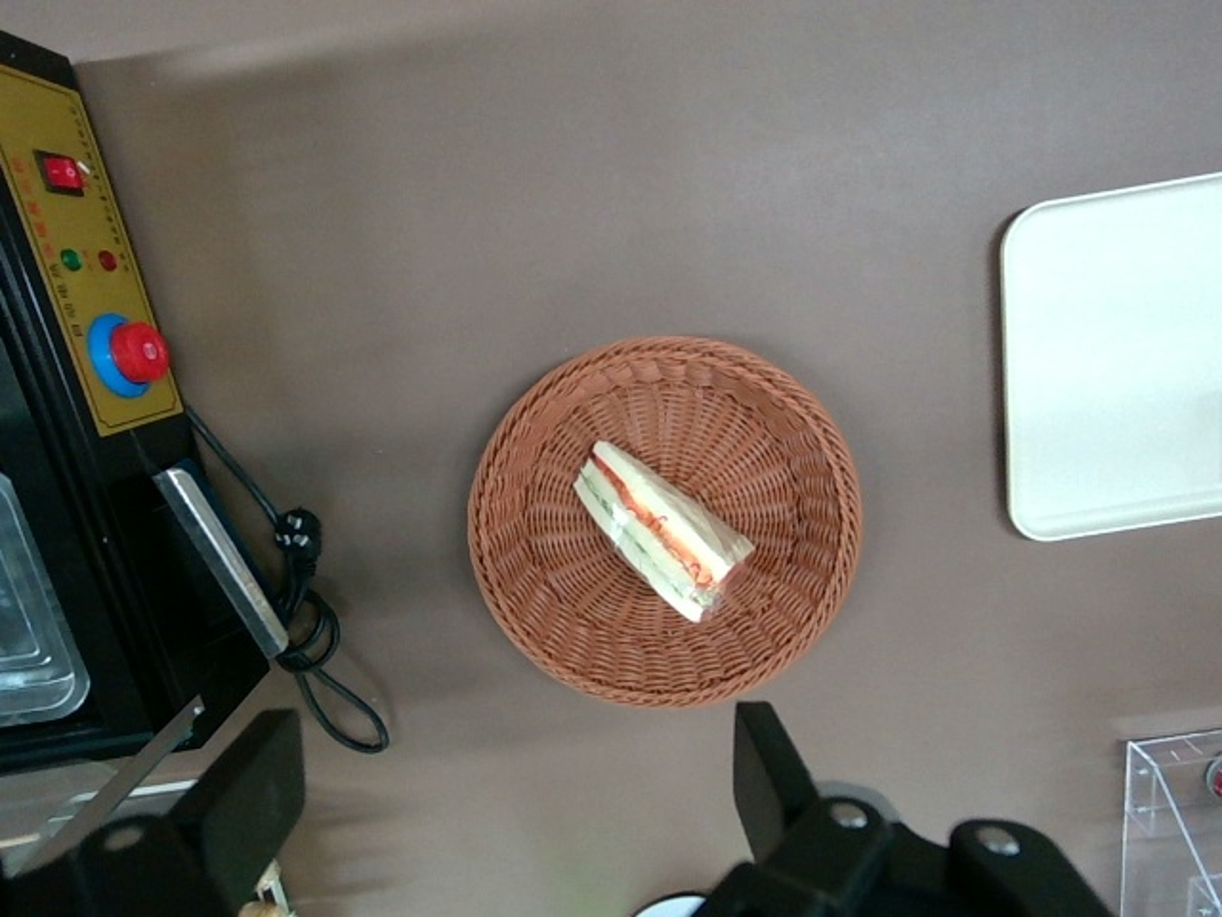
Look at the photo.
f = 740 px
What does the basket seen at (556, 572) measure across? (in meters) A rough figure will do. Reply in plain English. My estimate is 0.29 m.
